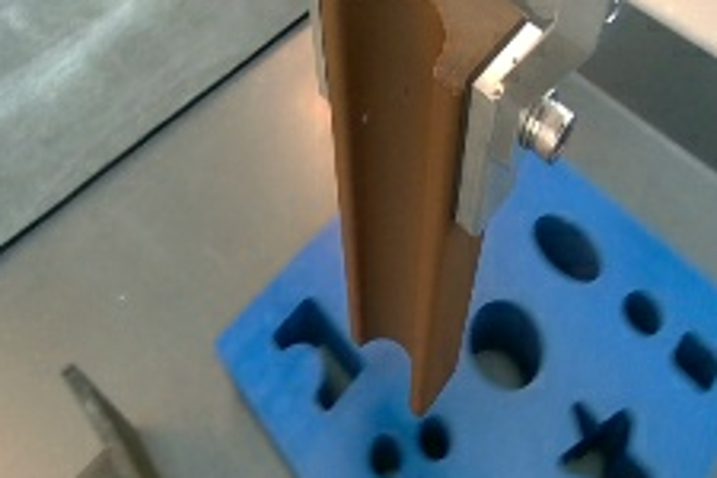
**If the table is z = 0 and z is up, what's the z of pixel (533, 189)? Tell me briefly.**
It's 1.9 in up.

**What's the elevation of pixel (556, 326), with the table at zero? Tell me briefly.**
It's 2.0 in up.

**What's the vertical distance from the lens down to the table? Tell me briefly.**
It's 11.9 in up.

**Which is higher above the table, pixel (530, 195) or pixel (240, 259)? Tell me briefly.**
Pixel (530, 195) is higher.

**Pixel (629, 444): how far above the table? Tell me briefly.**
Its height is 1.9 in.

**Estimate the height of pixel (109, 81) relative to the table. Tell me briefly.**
It's 1.2 in up.

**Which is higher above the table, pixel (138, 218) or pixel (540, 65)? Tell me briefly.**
It's pixel (540, 65).

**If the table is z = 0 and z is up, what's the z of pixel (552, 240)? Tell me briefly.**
It's 1.2 in up.

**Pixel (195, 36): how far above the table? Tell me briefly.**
It's 1.0 in up.

